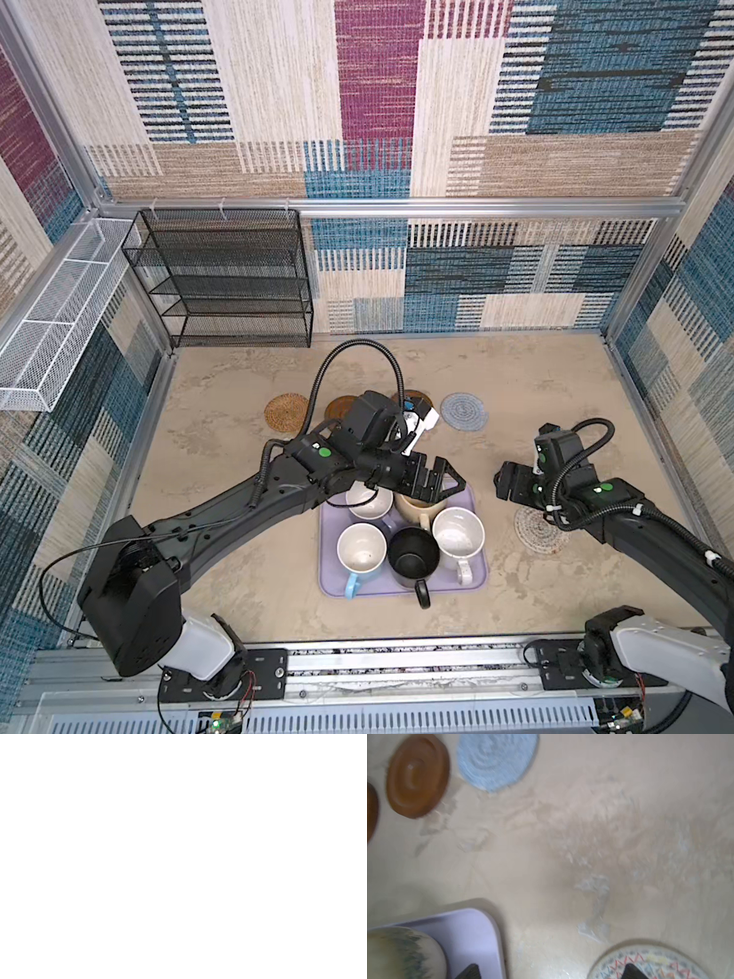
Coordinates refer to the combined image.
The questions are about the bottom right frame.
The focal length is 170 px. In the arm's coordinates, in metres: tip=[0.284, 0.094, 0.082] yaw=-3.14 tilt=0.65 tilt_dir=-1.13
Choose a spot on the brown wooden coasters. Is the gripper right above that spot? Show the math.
Brown wooden coasters: at (418, 776)
Where the gripper would land: (572, 944)
Gap right in the image ≈ -0.206 m
Gap up in the image ≈ 0.198 m
Image right, in the arm's axes = (cos(yaw), sin(yaw)) = (cos(-3.14), sin(-3.14)) = (-1.000, -0.002)
Image up, in the arm's axes = (-sin(yaw), cos(yaw)) = (0.002, -1.000)
Move = gap right · image right + gap up · image up = -0.206 · (-1.000, -0.002) + 0.198 · (0.002, -1.000) = (0.206, -0.198) m
Goal = tip + move = (0.284, 0.094) + (0.206, -0.198) = (0.490, -0.104) m
Length of the move = √(0.206² + (-0.198)²) = 0.286 m
Lined up (within 0.02 m)? 0.286 ≥ 0.02, so no
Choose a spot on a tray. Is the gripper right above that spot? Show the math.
Tray: at (475, 930)
Where the gripper would land: (572, 944)
Gap right in the image ≈ -0.109 m
Gap up in the image ≈ 0.008 m
Image right, in the arm's axes = (cos(yaw), sin(yaw)) = (cos(-3.14), sin(-3.14)) = (-1.000, -0.002)
Image up, in the arm's axes = (-sin(yaw), cos(yaw)) = (0.002, -1.000)
Move = gap right · image right + gap up · image up = -0.109 · (-1.000, -0.002) + 0.008 · (0.002, -1.000) = (0.109, -0.008) m
Goal = tip + move = (0.284, 0.094) + (0.109, -0.008) = (0.393, 0.086) m
Length of the move = √(0.109² + (-0.008)²) = 0.109 m
Lined up (within 0.02 m)? 0.109 ≥ 0.02, so no
